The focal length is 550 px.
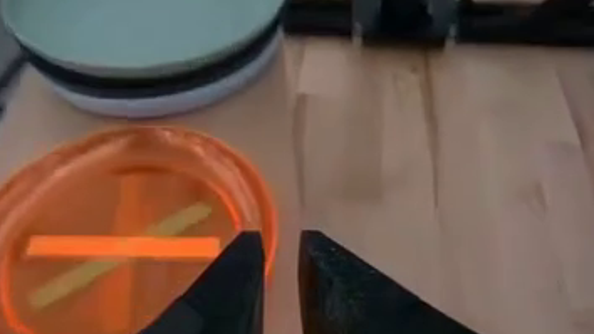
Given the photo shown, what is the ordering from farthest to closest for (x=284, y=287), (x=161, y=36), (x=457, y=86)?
1. (x=457, y=86)
2. (x=161, y=36)
3. (x=284, y=287)

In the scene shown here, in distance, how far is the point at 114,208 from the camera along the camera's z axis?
0.287 meters

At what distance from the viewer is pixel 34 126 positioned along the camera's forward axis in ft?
1.127

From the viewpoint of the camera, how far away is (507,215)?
1.581ft

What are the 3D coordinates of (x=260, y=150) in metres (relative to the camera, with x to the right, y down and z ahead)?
(-0.022, -0.010, 0.322)

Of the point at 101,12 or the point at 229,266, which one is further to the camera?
the point at 101,12

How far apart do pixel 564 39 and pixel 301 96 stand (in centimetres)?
31.8

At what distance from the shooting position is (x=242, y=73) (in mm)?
346

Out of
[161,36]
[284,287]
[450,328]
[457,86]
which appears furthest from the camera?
[457,86]

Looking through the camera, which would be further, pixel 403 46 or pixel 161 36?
pixel 403 46

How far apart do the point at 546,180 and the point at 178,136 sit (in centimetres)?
35.4

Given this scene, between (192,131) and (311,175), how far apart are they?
21.8 centimetres

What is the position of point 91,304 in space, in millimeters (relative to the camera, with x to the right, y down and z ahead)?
(-95, 64, 243)

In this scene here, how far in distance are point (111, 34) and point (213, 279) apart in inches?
11.63

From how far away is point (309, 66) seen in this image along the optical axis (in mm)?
643

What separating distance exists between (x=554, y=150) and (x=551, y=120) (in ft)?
0.147

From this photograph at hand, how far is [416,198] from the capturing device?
49.5cm

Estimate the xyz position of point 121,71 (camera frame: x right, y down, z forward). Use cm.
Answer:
(-10.3, -5.6, 30.9)

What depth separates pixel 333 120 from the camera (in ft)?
1.877

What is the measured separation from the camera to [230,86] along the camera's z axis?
346 mm

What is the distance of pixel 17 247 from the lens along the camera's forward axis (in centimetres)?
26.3

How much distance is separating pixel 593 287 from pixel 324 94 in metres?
0.308
